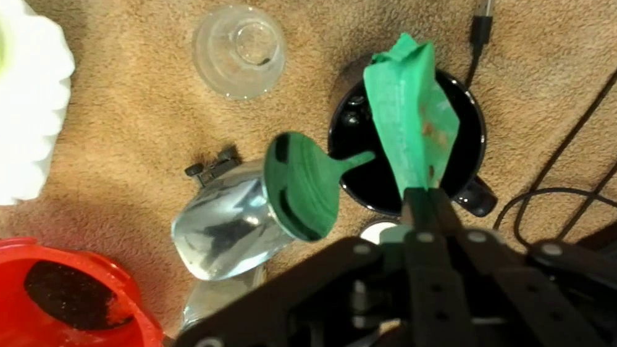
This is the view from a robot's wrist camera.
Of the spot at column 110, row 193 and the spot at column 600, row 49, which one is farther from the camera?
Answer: the spot at column 110, row 193
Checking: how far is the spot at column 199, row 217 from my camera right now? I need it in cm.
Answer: around 17.6 cm
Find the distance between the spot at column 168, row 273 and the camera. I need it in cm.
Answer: around 36.5 cm
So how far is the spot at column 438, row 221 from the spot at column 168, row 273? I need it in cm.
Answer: around 27.9 cm
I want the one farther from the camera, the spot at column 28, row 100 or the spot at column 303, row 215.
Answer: the spot at column 28, row 100
